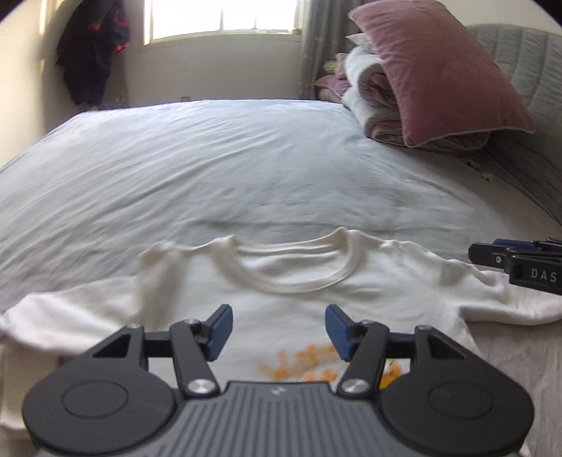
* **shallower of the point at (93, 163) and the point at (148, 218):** the point at (148, 218)
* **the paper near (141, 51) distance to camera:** no paper in view
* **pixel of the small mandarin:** small mandarin not found
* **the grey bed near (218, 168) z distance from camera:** 47.8 centimetres
